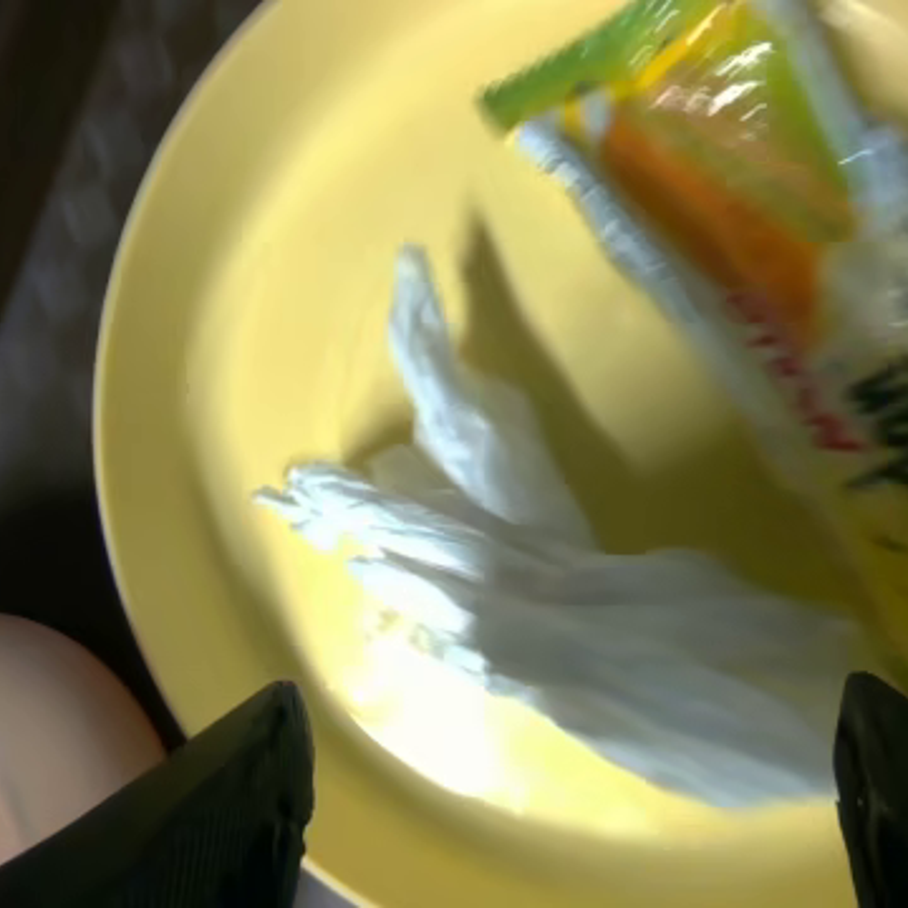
Seen from the wrist camera, the yellow plate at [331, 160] is offset from the fingertips by 4 cm to the left.
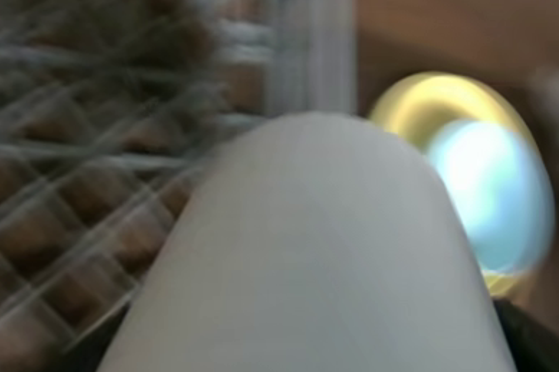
Seen from the wrist camera, the yellow plate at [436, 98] is offset from the fingertips by 11 cm to the right.
